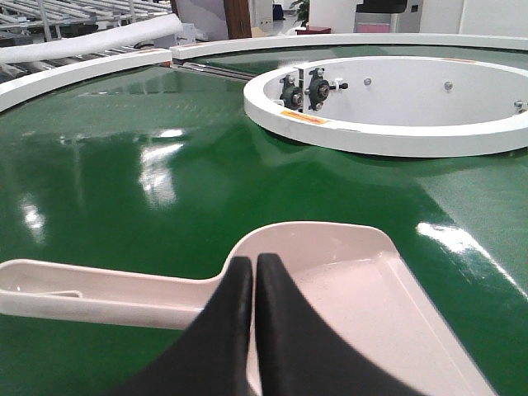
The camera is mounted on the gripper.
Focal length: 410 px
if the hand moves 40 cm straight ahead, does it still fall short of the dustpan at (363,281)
nope
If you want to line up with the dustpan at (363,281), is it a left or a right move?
right
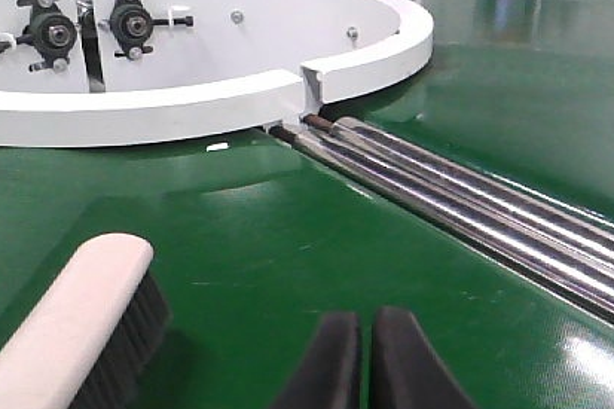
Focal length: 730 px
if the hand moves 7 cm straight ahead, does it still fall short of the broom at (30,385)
yep
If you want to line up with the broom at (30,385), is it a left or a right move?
left
